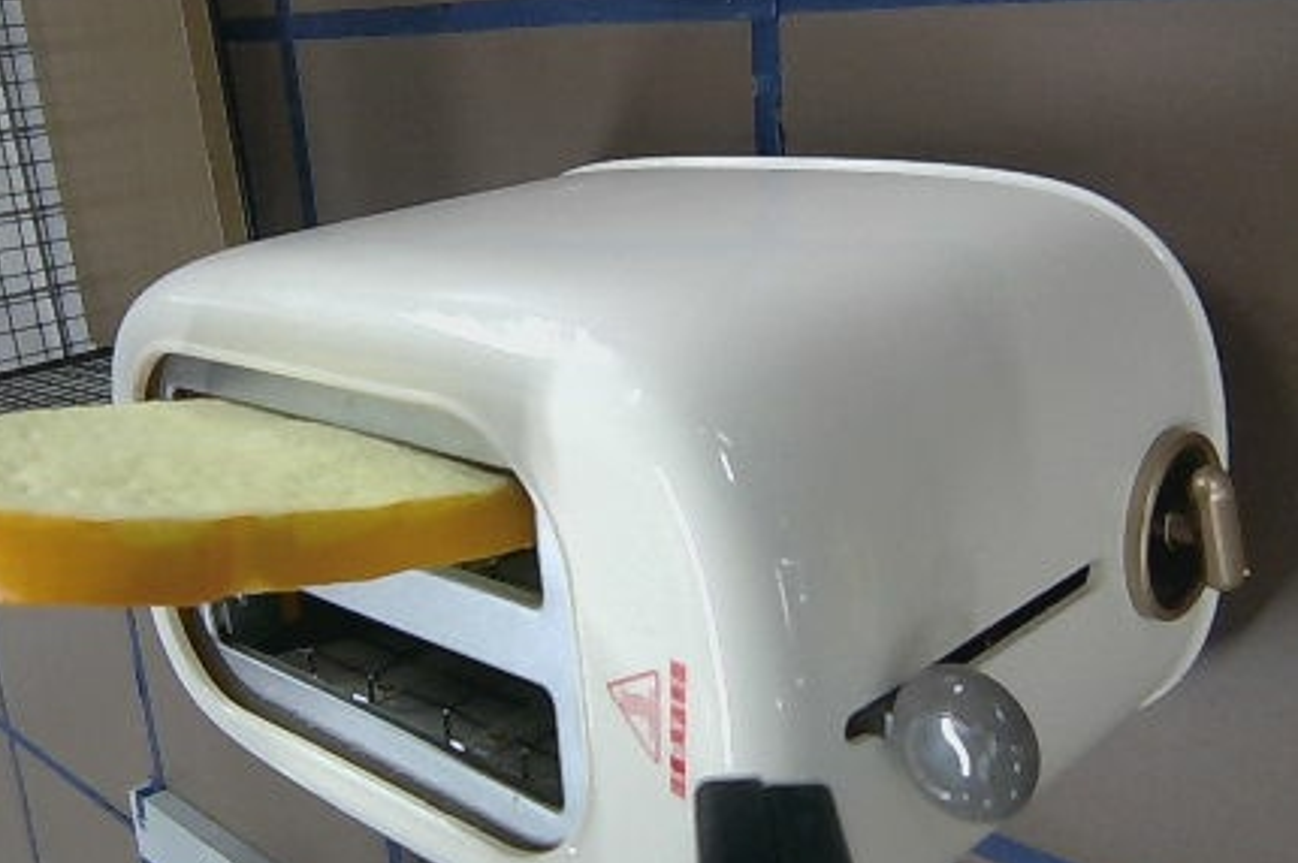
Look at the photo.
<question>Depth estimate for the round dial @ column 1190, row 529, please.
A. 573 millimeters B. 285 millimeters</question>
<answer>B. 285 millimeters</answer>
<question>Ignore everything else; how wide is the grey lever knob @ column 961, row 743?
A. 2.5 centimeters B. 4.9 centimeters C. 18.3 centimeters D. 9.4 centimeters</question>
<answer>A. 2.5 centimeters</answer>
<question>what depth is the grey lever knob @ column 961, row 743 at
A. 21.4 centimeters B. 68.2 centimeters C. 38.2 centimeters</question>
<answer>A. 21.4 centimeters</answer>
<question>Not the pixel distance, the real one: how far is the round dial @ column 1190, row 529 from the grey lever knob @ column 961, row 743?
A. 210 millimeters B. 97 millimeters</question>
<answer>B. 97 millimeters</answer>
